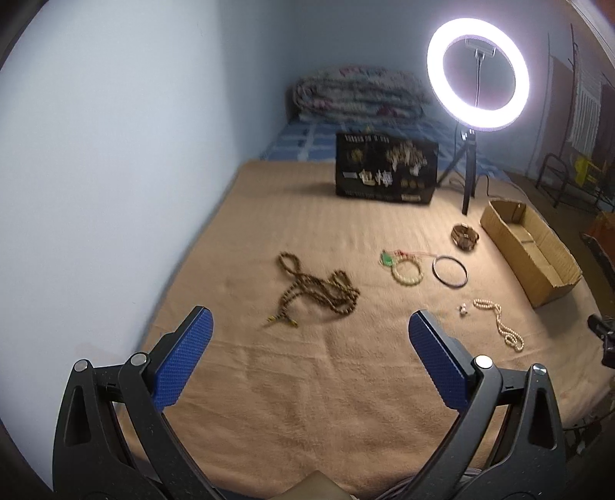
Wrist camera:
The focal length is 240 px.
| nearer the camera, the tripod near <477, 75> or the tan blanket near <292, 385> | tan blanket |
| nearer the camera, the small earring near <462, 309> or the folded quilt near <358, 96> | small earring |
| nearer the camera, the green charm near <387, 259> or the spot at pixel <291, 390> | spot at pixel <291, 390> |
